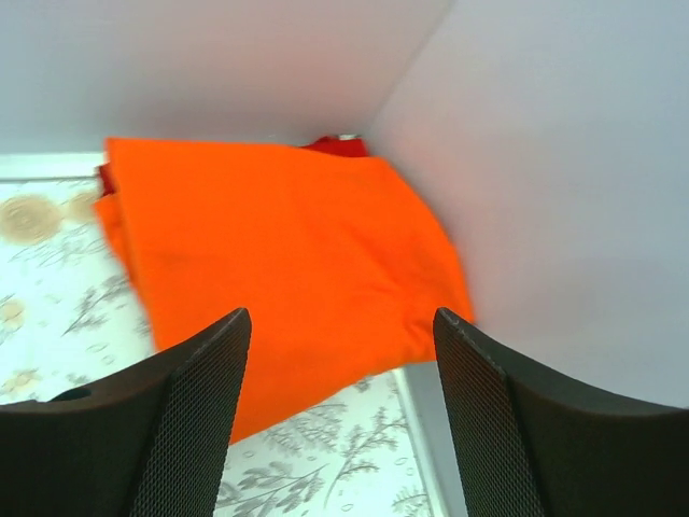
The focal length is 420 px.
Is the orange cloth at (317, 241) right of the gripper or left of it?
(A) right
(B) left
(B)
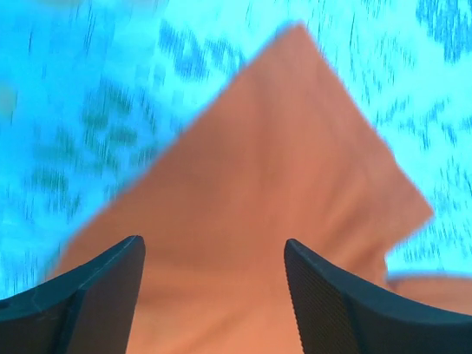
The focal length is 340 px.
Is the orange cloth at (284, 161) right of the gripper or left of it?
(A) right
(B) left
(A)
